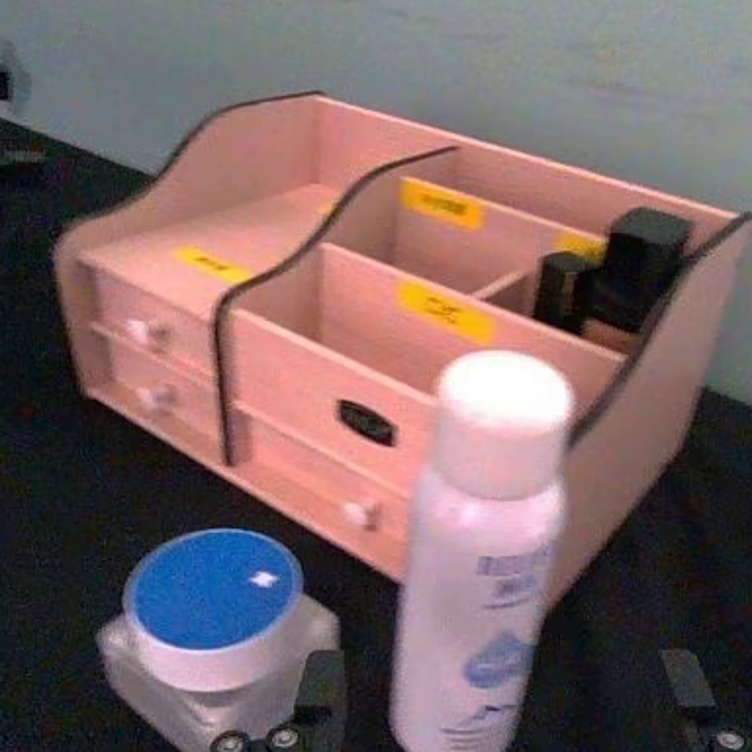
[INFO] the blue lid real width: 5.4 centimeters
